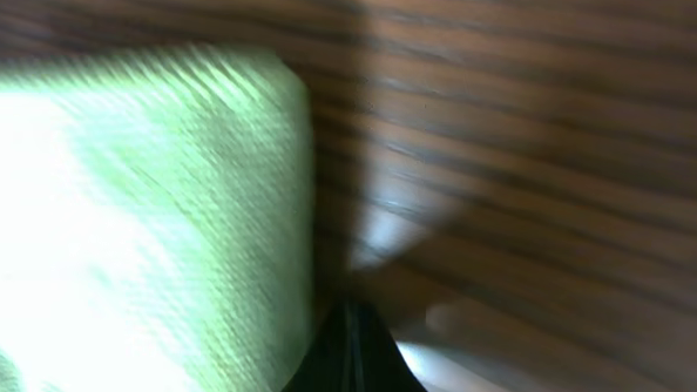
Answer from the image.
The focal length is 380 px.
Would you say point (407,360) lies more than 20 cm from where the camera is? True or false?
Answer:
False.
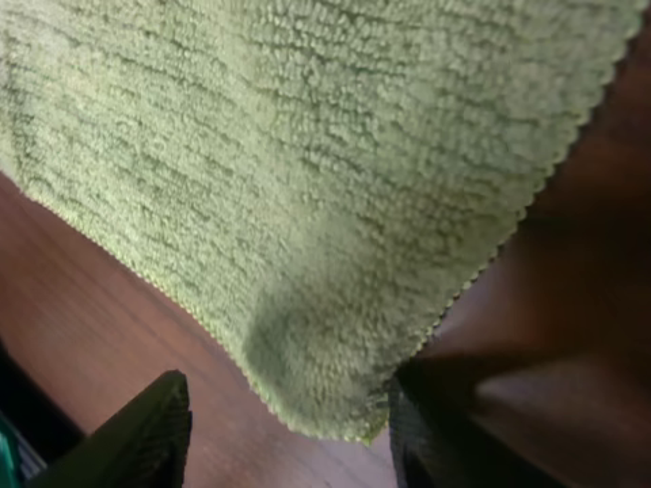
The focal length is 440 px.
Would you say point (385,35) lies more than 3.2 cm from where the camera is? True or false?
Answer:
True.
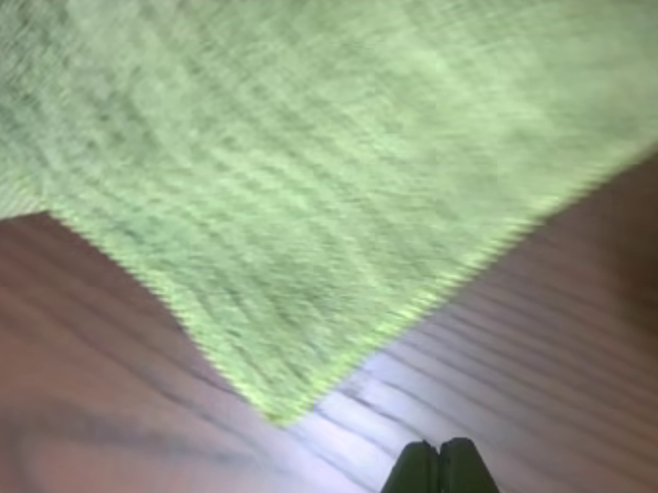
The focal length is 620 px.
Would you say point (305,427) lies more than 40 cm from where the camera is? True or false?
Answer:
False.
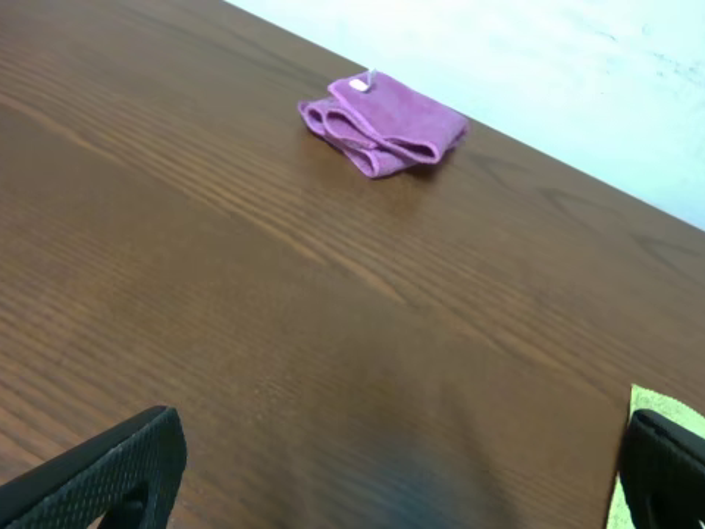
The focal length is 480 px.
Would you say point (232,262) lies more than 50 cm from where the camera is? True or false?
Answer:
False.
